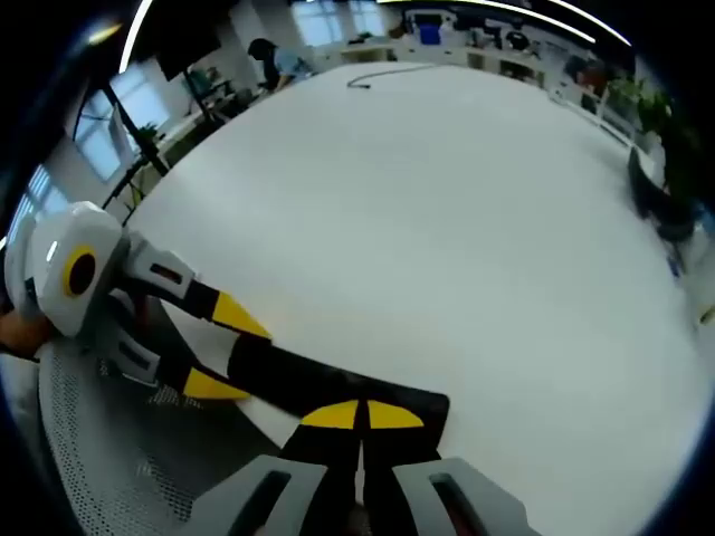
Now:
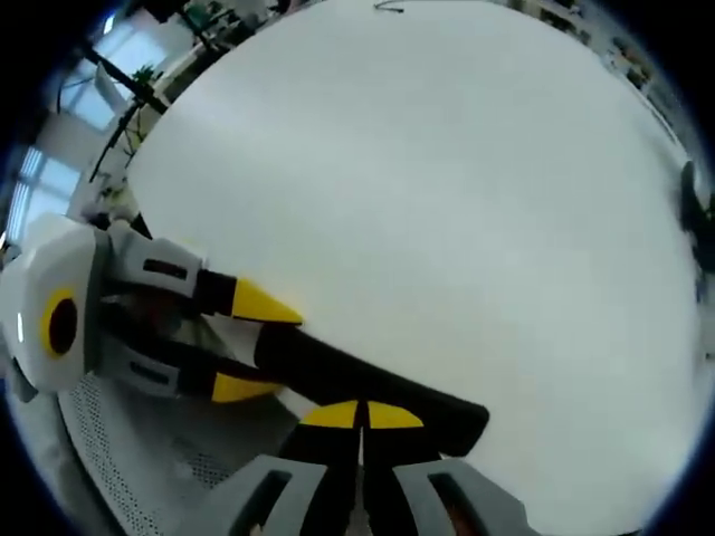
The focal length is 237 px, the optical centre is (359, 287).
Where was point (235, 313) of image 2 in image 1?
[215, 319]
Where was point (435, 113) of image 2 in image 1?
[388, 174]
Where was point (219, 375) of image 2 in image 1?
[194, 371]
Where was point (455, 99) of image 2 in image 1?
[406, 161]
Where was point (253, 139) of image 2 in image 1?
[242, 203]
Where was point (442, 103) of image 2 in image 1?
[395, 165]
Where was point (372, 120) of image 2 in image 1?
[337, 185]
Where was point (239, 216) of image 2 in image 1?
[227, 263]
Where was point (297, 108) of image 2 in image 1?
[279, 179]
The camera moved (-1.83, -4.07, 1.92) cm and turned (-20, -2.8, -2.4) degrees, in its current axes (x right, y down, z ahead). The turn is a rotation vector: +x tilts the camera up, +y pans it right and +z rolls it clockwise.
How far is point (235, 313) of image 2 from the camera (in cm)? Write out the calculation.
Same point in image 1: (215, 319)
Lens distortion: too large to triangulate
Depth ≈ 10.9 cm
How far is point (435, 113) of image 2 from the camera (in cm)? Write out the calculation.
Same point in image 1: (388, 174)
Lens distortion: too large to triangulate
Depth ≈ 15.9 cm
